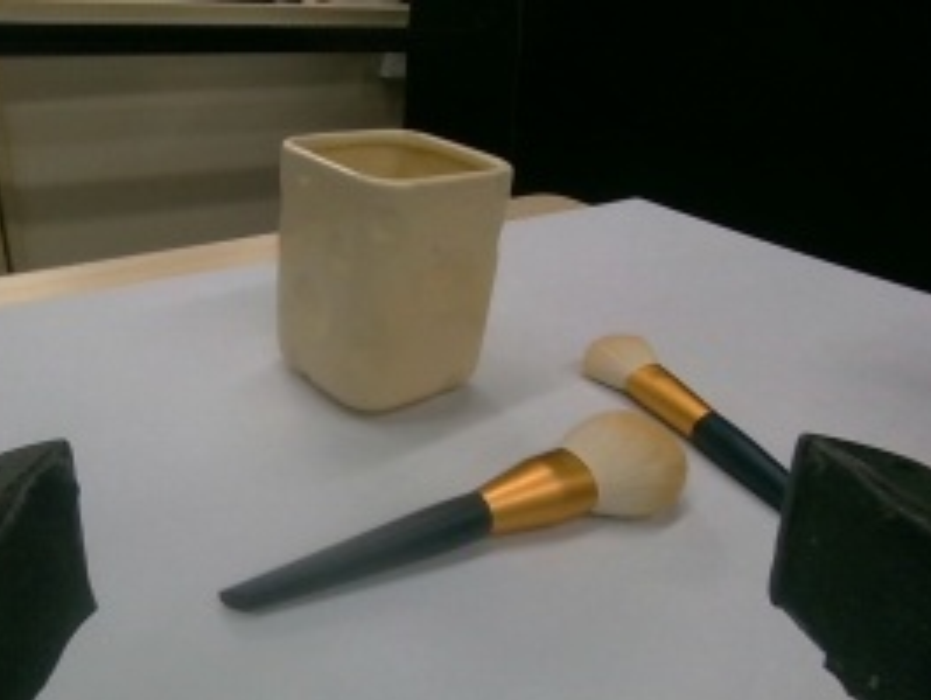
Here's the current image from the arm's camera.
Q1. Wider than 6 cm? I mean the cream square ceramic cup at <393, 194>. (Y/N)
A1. Y

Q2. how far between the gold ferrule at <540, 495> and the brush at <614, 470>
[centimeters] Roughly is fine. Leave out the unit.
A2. 3

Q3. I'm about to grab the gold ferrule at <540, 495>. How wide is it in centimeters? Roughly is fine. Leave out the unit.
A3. 2

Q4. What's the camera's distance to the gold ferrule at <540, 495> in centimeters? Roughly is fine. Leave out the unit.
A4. 28

